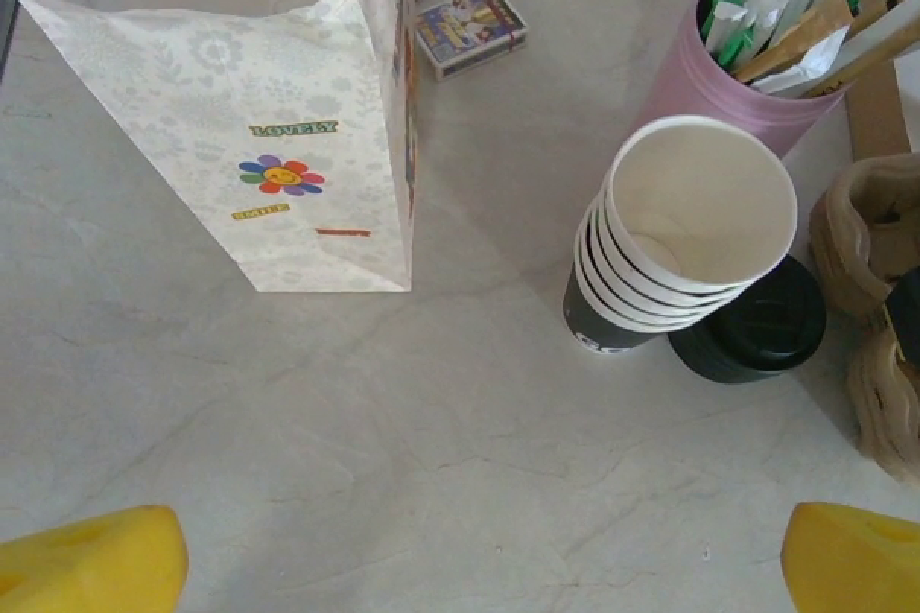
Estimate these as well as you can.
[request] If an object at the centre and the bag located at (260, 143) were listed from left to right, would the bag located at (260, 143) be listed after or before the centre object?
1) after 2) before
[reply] 2
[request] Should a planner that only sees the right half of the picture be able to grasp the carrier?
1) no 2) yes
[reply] 2
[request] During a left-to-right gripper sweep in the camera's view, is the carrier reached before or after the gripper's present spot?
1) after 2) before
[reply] 1
